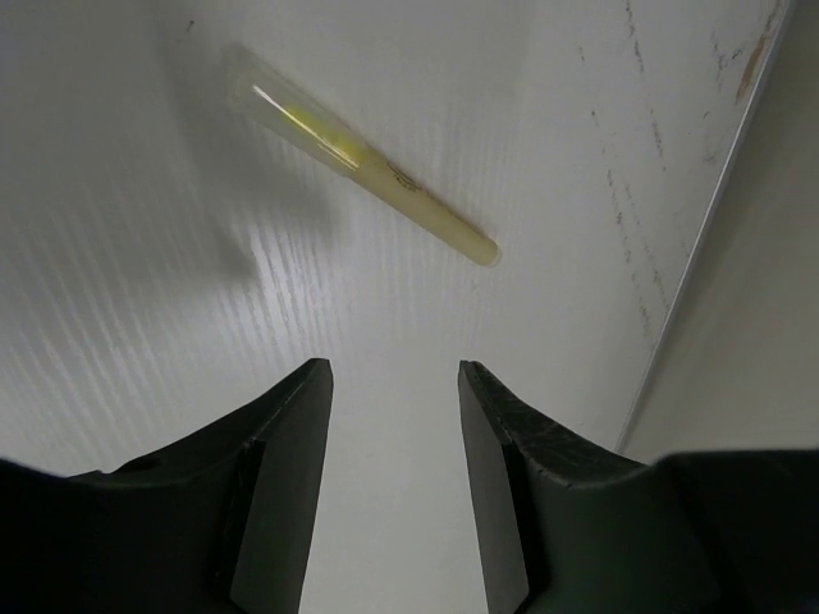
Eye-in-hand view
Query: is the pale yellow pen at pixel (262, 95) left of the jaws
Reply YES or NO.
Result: YES
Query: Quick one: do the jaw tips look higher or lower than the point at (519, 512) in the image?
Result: higher
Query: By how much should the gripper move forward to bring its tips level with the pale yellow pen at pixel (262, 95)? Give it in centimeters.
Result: 4.6 cm
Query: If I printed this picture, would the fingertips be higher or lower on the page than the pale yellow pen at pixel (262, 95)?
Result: lower
